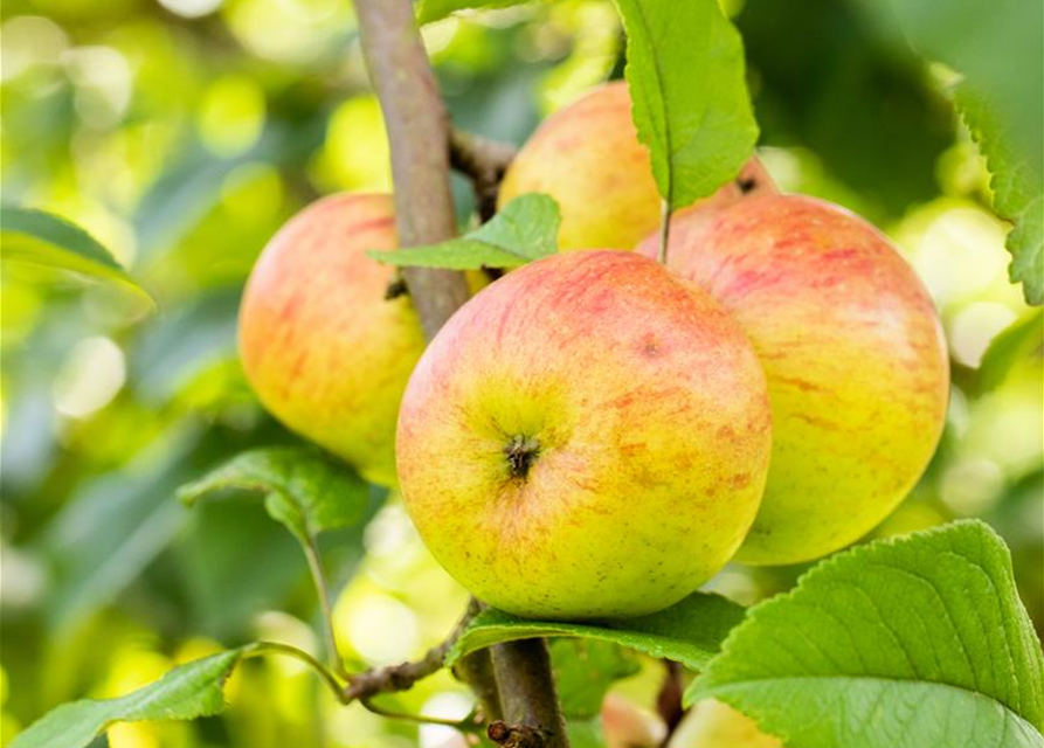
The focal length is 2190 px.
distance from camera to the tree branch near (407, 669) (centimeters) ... 45.8
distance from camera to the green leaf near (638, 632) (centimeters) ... 40.6
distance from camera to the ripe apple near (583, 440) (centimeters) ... 39.3
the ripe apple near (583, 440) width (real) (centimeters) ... 6.9
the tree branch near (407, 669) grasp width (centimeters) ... 0.4
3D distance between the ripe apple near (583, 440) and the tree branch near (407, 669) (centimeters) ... 8.9
